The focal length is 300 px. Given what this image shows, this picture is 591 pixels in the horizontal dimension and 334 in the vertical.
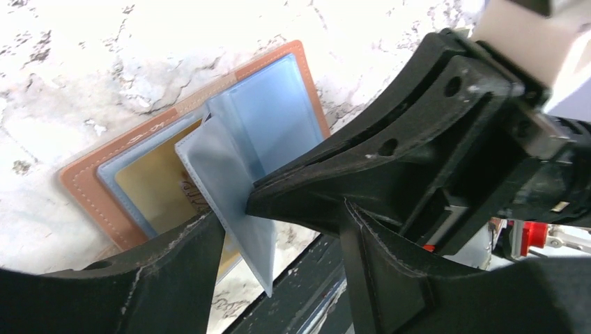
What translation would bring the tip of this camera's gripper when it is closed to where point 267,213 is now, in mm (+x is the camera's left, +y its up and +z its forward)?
(9, -4, 12)

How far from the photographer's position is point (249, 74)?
7.34 inches

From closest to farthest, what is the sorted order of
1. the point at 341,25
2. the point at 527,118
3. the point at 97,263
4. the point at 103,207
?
1. the point at 97,263
2. the point at 527,118
3. the point at 103,207
4. the point at 341,25

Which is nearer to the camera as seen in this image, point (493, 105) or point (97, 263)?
point (97, 263)

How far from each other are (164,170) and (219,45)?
0.251 feet

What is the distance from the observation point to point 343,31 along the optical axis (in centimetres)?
24.8

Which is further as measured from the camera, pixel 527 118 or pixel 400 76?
pixel 400 76

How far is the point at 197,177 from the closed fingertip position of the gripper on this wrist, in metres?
0.046

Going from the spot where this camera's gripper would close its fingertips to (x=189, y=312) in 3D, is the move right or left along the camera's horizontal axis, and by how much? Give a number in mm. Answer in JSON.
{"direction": "left", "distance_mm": 26}

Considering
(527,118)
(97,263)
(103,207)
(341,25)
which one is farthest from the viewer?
(341,25)

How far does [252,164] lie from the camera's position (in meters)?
0.191

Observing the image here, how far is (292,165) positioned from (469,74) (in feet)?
0.285

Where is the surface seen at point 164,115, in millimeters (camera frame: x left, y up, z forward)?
(68, 28, 152)

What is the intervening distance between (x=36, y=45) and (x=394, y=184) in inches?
6.27

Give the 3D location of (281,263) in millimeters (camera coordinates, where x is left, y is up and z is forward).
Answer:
(13, -71, 232)

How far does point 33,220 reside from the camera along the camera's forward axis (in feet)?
0.397

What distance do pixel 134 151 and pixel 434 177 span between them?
13.8 centimetres

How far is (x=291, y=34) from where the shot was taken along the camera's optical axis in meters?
0.207

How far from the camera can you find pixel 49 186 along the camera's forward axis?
0.404 ft

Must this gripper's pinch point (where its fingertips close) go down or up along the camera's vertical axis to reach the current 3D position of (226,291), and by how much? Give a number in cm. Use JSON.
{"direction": "down", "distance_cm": 6.1}

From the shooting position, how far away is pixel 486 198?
12.0 cm

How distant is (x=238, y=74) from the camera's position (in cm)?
18.1

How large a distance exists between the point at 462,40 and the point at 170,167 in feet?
0.490

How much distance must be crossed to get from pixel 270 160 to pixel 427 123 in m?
0.111

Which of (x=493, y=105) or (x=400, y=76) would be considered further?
(x=400, y=76)

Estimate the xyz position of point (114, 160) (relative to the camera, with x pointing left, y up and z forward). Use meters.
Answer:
(0.085, 0.005, 0.139)

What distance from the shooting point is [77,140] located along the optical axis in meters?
0.128
